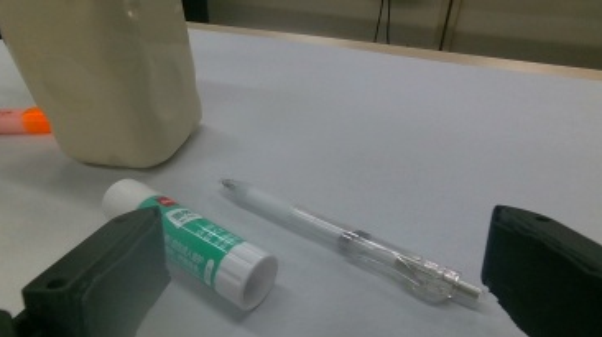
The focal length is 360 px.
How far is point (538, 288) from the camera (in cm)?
7.5
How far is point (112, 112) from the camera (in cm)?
19.9
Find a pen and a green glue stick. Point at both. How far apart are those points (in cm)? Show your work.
Pen: pixel (435, 283), depth ≈ 15.3 cm
Green glue stick: pixel (227, 263), depth ≈ 14.1 cm
Difference in the image plane ≈ 8.8 cm
Depth difference = 15.3 − 14.1 = 1.2 cm
Distance = √(difference in the image plane² + depth difference²) = √(8.8² + 1.2²) = 8.9 cm
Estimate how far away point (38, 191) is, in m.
0.221
